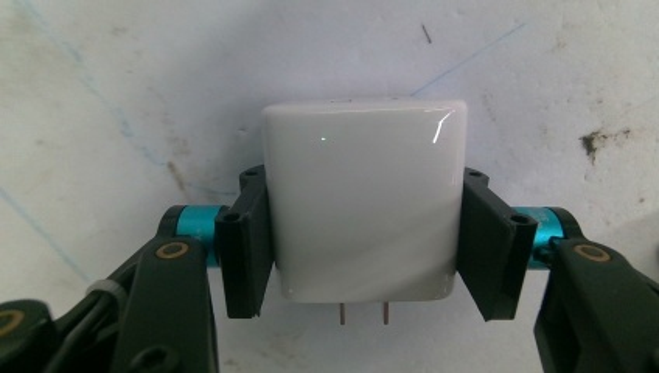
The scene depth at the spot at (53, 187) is 0.11 m.
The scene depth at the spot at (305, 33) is 0.09 m.
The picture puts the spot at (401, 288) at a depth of 0.08 m.
